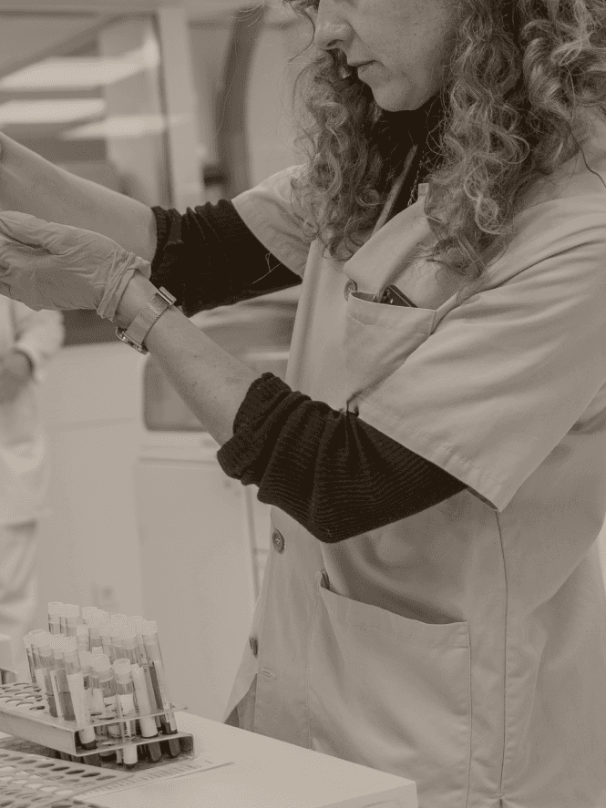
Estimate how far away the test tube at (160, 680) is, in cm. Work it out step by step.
Endpoints: (147, 620), (175, 757)
Actual size ≈ 11.1 cm
Size in pixels = sqrt((175 - 147)^2 + (757 - 620)^2) = 140 px
Focal length ≈ 1380 px
Distance = focal length * actual size / size in pixels = 1380 * 11.1 / 140 = 109.4 cm
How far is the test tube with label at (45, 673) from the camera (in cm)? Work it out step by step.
Endpoints: (39, 630), (53, 716)
Actual size ≈ 6.9 cm
Size in pixels = sqrt((53 - 39)^2 + (716 - 630)^2) = 87 px
Distance = focal length * actual size / size in pixels = 1380 * 6.9 / 87 = 109.4 cm
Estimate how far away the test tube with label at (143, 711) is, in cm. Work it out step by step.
Endpoints: (134, 664), (155, 761)
Actual size ≈ 7.6 cm
Size in pixels = sqrt((155 - 134)^2 + (761 - 664)^2) = 99 px
Distance = focal length * actual size / size in pixels = 1380 * 7.6 / 99 = 105.9 cm
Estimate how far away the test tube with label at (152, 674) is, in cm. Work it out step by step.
Endpoints: (141, 617), (159, 729)
Actual size ≈ 9.0 cm
Size in pixels = sqrt((159 - 141)^2 + (729 - 617)^2) = 113 px
Distance = focal length * actual size / size in pixels = 1380 * 9.0 / 113 = 109.9 cm
